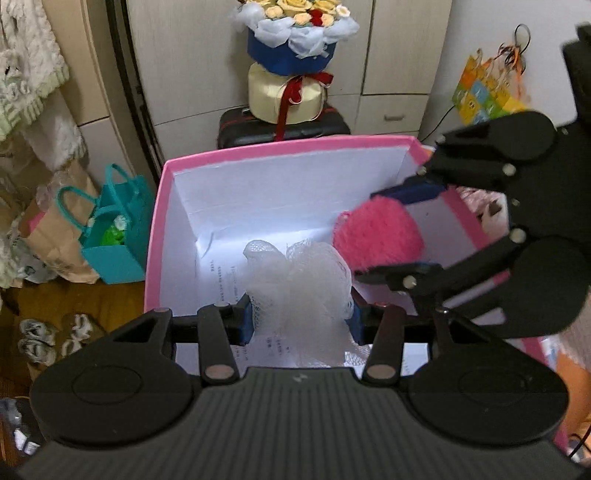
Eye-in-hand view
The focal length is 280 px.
Query: Camera-to-surface at (330, 351) range (inches)? Number only.
Result: 4.6
Query: Where along the depth axis is the surface at (161, 86), counting from the camera (inches)? Number only.
Result: 24.9
Query: how far away is the surface at (300, 314) from the camera in this shot
I need it in inches. Number only.
Result: 4.6
Query: Using depth, how far is the surface at (330, 351) from the surface at (413, 255) (inches)? Number only.
Result: 3.0
